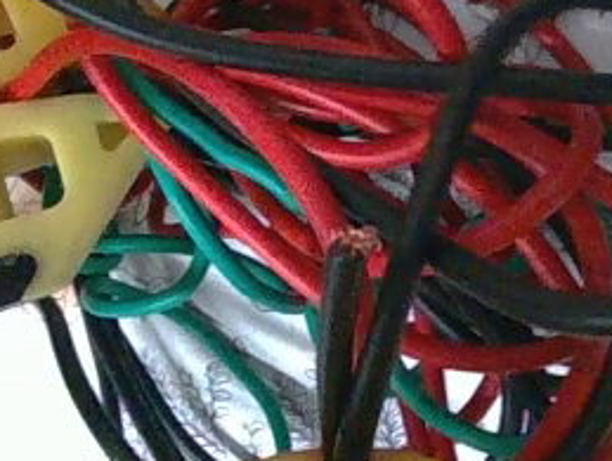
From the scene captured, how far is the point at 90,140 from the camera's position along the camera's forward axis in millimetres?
125

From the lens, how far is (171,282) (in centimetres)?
17.8

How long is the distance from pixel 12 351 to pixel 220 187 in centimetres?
11.4

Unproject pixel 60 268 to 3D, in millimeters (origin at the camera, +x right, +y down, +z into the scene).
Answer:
(-32, 5, 122)

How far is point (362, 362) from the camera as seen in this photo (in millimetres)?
85

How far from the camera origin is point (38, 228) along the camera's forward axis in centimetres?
12.0

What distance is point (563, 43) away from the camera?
0.432 ft

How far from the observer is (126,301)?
168 millimetres

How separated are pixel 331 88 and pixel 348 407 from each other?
0.036m

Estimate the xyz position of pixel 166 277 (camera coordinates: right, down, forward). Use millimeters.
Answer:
(-27, 9, 180)

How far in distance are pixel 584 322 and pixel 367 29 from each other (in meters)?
0.078

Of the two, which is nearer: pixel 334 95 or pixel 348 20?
pixel 334 95

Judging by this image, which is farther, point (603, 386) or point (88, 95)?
point (88, 95)

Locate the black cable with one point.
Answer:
(381, 358)

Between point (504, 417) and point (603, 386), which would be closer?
point (603, 386)

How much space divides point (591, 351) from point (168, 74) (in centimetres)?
5.7

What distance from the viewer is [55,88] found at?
4.91 inches

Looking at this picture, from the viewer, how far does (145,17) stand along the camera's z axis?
3.99 inches
